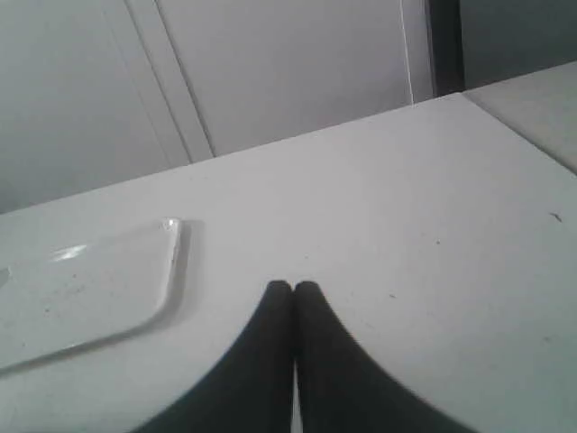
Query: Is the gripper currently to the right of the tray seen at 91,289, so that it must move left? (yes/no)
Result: Yes.
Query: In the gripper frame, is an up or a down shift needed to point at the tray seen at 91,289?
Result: Down.
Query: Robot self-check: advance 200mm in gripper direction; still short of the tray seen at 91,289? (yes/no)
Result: Yes.
